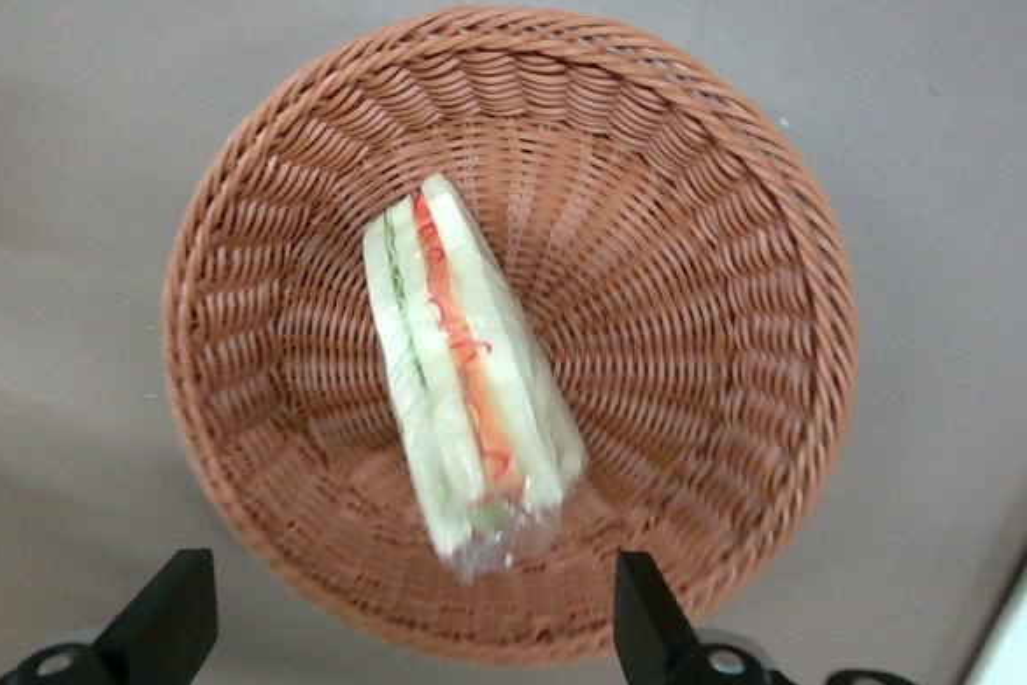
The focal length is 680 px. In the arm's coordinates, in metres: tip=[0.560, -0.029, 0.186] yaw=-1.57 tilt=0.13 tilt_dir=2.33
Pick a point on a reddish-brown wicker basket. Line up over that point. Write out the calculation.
Reddish-brown wicker basket: pixel (659, 228)
Where the gripper would land: (453, 447)
Error right in the picture ~ 0.082 m
Error up in the picture ~ 0.063 m
Picture right, in the arm's axes = (cos(yaw), sin(yaw)) = (cos(-1.57), sin(-1.57)) = (0.001, -1.000)
Picture up, in the arm's axes = (-sin(yaw), cos(yaw)) = (1.000, 0.001)
Move = error right * picture right + error up * picture up = 0.082 * (0.001, -1.000) + 0.063 * (1.000, 0.001) = (0.063, -0.082) m
New position = tip + move = (0.560, -0.029) + (0.063, -0.082) = (0.623, -0.111) m
Distance to move = sqrt(0.063**2 + (-0.082)**2) = 0.103 m
Lined up before the move (within 0.02 m)? 0.103 >= 0.02, so no
